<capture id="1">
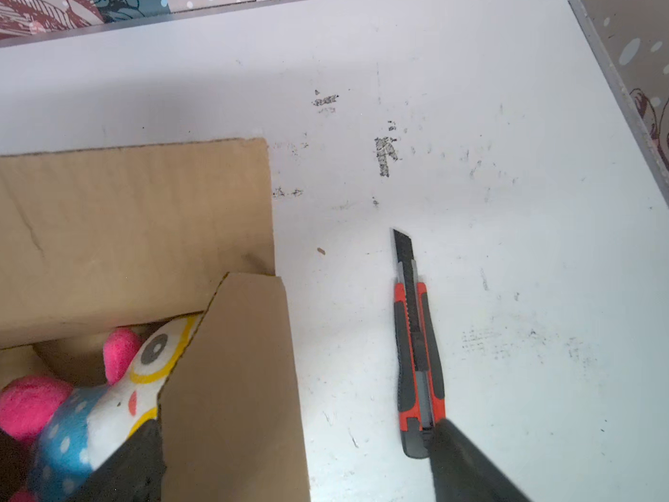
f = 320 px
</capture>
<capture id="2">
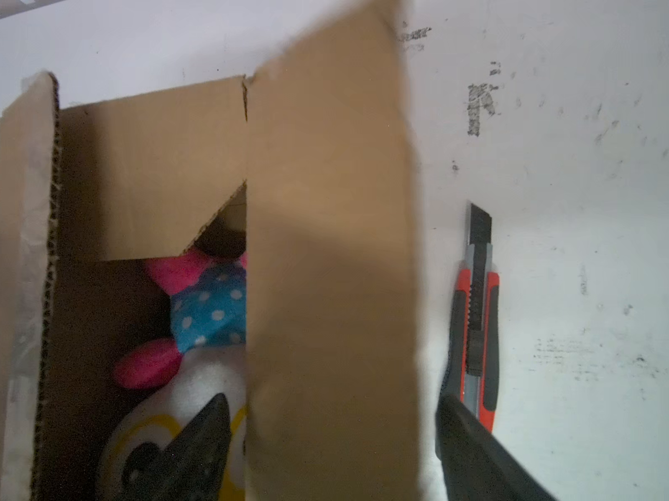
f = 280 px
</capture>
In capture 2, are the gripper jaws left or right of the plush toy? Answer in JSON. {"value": "right"}
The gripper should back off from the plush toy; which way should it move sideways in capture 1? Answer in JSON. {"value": "right"}
